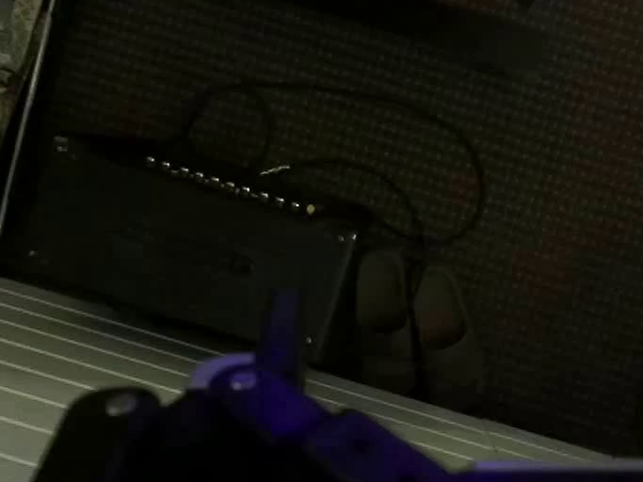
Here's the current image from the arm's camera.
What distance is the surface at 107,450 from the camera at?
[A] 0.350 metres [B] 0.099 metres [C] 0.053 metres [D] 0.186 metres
[B] 0.099 metres
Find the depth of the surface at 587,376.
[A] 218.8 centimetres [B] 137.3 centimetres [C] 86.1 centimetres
[B] 137.3 centimetres
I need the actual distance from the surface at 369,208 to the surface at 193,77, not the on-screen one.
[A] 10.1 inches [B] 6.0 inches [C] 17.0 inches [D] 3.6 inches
[C] 17.0 inches
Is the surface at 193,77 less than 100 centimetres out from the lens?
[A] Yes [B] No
[B] No
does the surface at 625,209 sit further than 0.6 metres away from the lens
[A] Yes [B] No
[A] Yes
